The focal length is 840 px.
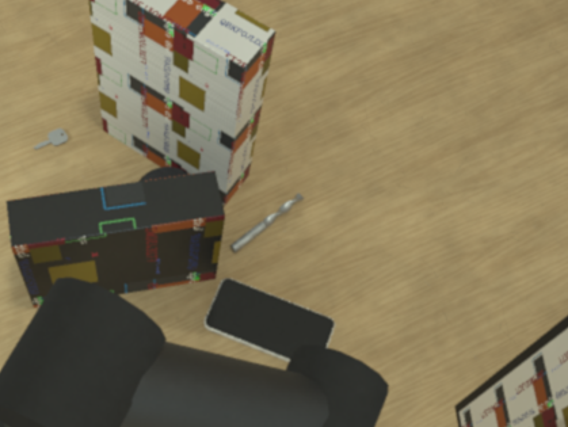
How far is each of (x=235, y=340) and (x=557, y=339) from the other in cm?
43.7

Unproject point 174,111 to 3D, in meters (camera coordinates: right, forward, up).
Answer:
(-0.127, 0.966, 0.117)

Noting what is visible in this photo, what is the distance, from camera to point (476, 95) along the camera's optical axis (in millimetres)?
1215

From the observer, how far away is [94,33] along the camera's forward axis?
3.061 ft

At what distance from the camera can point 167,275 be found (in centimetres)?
99.0

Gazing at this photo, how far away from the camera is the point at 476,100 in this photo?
1211 mm

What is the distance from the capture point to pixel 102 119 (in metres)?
1.087

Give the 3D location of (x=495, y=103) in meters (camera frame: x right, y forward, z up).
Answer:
(0.292, 1.213, 0.152)

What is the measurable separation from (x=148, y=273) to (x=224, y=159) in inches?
6.30

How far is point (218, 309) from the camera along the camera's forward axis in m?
1.008

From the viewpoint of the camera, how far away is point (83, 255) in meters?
0.888

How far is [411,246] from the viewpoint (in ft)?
3.581

